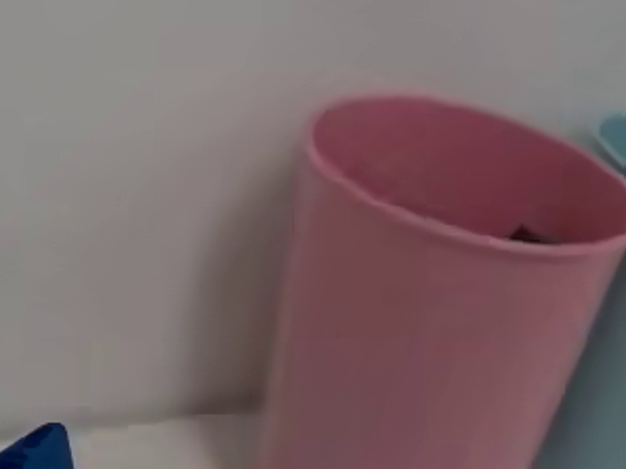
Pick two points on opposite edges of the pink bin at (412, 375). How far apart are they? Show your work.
Physical span ≈ 14.3 cm
Edge pixels: (286, 292), (551, 416)
Apparent span = √((551 − 286)² + (416 − 292)²) = 293 px
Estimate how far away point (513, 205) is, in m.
0.466
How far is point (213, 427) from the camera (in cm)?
50.4
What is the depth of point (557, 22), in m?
0.483
